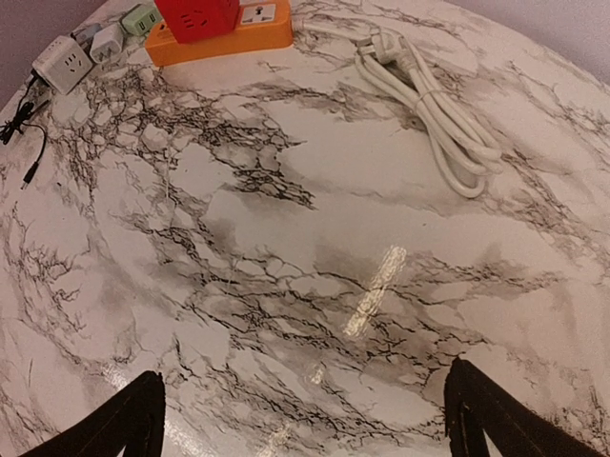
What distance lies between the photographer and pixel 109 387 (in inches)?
7.89

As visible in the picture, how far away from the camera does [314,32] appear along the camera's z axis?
0.304 metres

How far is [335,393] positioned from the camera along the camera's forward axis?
18.5 cm

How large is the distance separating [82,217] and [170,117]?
12.5cm

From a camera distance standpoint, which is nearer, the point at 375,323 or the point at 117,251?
the point at 375,323

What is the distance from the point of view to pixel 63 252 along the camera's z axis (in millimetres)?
248

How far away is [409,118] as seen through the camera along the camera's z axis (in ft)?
0.817

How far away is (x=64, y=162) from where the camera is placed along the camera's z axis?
0.949 feet

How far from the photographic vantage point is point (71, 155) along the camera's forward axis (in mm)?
291

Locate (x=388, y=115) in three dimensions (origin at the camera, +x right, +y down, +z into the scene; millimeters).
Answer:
(75, -90, 253)

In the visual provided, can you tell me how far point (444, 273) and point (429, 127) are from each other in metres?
0.111

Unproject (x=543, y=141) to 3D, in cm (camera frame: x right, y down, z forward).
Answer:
(21.7, -7.4, 22.7)

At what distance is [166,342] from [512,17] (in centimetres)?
48.6

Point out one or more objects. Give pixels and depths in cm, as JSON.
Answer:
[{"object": "plug", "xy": [396, 52], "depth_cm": 23.9}, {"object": "white adapter", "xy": [62, 62], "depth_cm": 30.1}]

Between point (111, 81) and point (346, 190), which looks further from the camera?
point (111, 81)

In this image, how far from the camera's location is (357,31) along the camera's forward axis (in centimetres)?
29.7

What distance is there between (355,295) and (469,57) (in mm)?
260

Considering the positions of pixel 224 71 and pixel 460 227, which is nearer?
pixel 460 227
